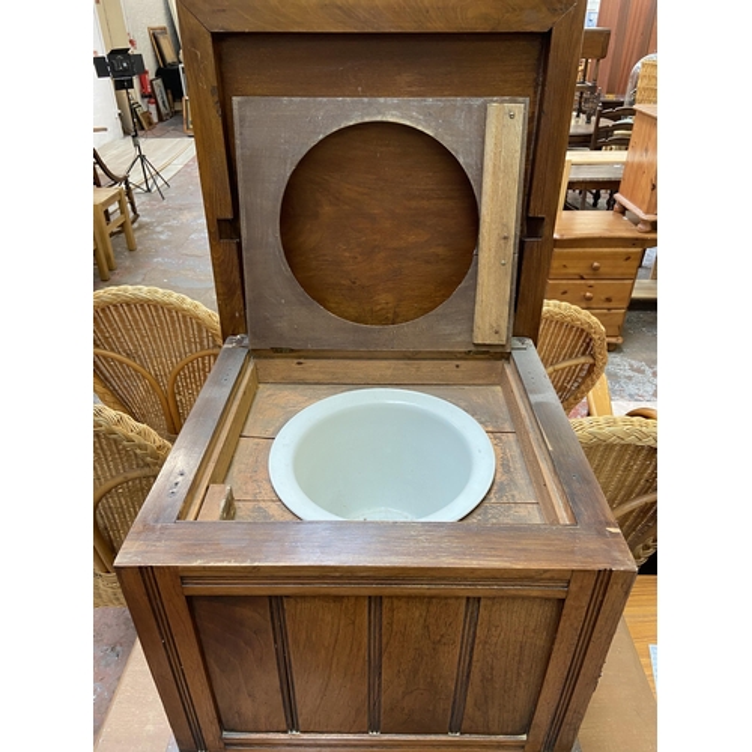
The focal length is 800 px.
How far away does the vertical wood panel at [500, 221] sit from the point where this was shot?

1047 mm

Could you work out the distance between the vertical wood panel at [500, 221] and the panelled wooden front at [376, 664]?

567 mm

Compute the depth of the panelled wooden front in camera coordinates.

868 mm

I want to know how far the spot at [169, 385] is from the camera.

1492 mm

